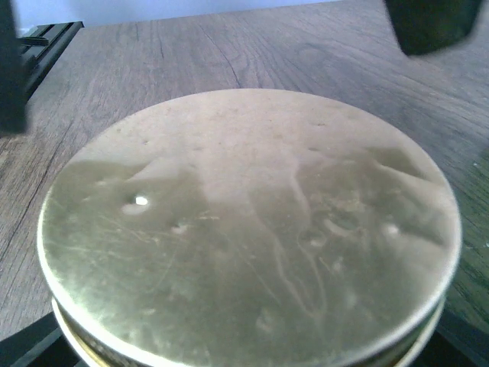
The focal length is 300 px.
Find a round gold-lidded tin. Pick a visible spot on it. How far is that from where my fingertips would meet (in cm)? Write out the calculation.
Where the fingertips would meet: at (247, 291), depth ≈ 9.5 cm
Round gold-lidded tin: at (238, 227), depth ≈ 5.4 cm
Ahead = object depth - fingertip depth = 5.4 - 9.5 = -4.1 cm
Right of the fingertips ≈ -0.2 cm
Down from the fingertips ≈ -2.6 cm
Straight-line distance = √(ahead² + right² + down²) = √((-4.1)² + (-0.2)² + (-2.6)²) = 4.9 cm
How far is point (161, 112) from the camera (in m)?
0.083
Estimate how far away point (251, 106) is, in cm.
8.6
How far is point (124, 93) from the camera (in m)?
0.259
